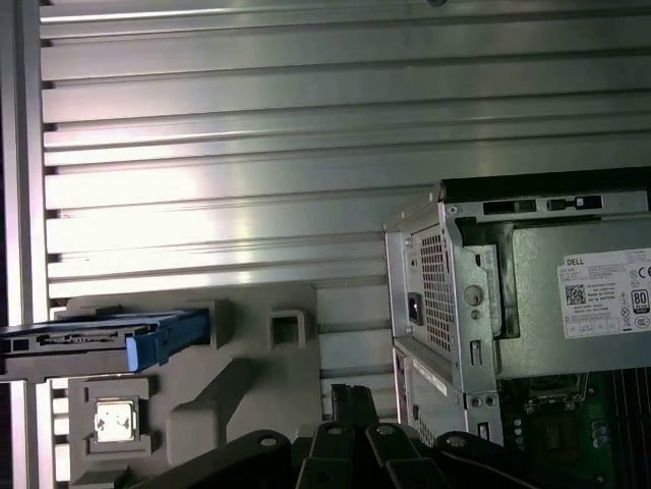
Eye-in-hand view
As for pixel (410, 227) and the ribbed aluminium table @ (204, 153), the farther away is the ribbed aluminium table @ (204, 153).
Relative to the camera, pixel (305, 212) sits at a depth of 36.2 centimeters.
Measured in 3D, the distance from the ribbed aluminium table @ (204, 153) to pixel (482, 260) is 26.7 centimeters.
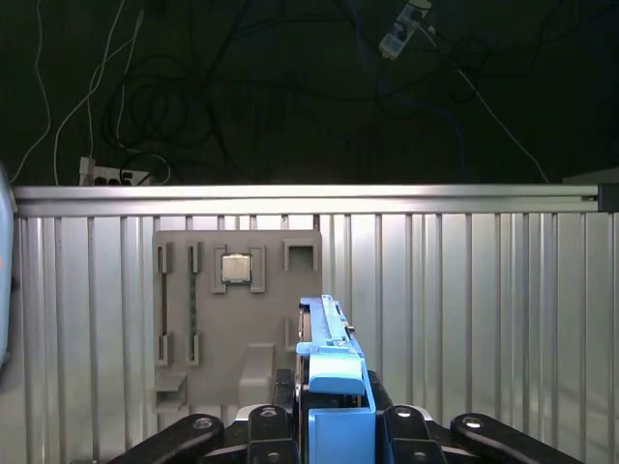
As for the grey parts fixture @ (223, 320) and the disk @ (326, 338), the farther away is the grey parts fixture.
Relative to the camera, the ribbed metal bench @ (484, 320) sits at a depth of 50.0 centimeters.
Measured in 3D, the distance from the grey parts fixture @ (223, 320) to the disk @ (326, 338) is 34.3 centimeters.
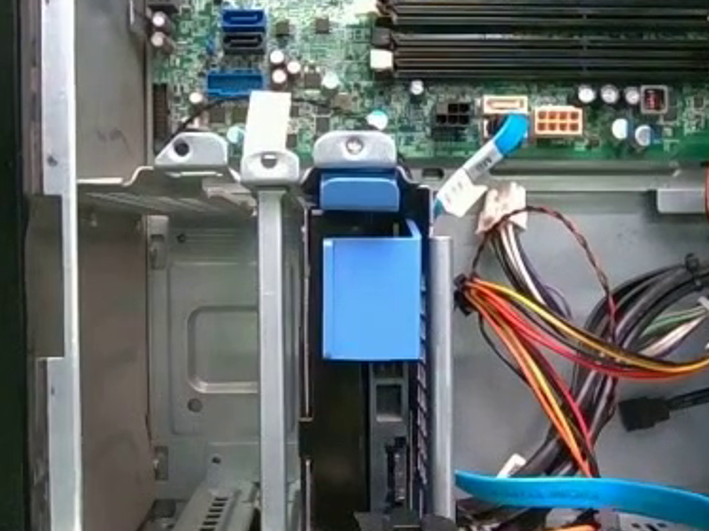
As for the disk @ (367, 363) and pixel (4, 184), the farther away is the disk @ (367, 363).
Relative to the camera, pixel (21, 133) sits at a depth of 14.3 centimeters.
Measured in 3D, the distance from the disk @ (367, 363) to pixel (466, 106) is 15.9 centimeters.
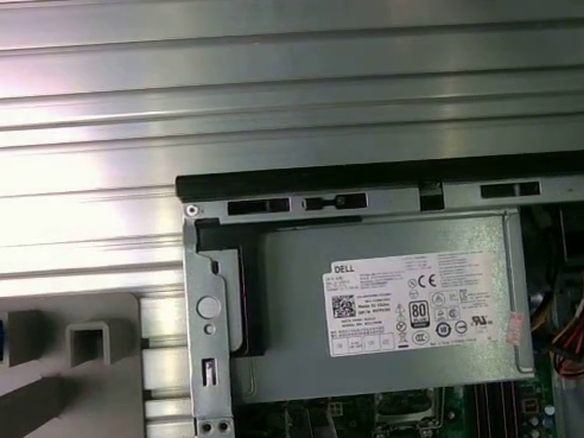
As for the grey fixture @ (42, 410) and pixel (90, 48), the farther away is pixel (90, 48).
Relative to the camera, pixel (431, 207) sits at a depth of 20.9 centimeters.
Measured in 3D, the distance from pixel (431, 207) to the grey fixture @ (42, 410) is 29.3 centimeters.
